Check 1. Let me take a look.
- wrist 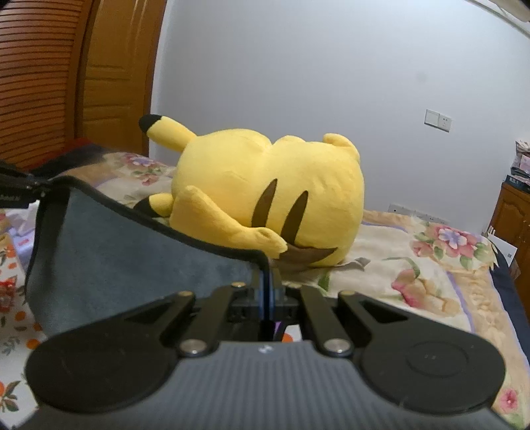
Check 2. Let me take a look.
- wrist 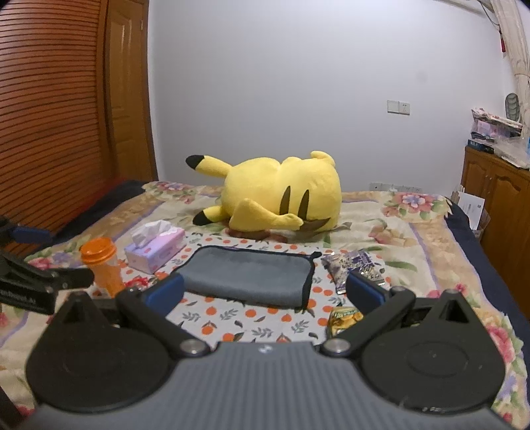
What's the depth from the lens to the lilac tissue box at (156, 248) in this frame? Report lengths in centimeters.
approx. 55.7 cm
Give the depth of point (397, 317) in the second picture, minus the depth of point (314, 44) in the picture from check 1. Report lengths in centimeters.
-109.8 cm
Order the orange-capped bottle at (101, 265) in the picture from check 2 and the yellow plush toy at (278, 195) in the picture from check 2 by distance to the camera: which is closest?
the orange-capped bottle
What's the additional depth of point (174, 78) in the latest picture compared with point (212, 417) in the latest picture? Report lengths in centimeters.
approx. 166.4 cm
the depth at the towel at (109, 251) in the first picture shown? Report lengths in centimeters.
approx. 18.0 cm
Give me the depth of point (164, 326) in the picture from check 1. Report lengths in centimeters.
approx. 6.3 cm
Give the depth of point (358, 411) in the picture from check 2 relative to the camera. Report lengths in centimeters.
approx. 3.3 cm
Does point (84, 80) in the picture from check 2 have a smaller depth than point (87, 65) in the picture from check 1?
yes
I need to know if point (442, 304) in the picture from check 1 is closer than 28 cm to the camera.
no
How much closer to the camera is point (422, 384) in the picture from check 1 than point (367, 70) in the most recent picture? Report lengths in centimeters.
132.7 cm
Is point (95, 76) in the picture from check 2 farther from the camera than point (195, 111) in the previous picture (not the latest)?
no
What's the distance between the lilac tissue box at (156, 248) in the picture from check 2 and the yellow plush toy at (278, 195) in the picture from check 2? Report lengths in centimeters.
approx. 38.3 cm
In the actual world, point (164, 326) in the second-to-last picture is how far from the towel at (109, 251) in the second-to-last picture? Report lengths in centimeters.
approx. 15.8 cm
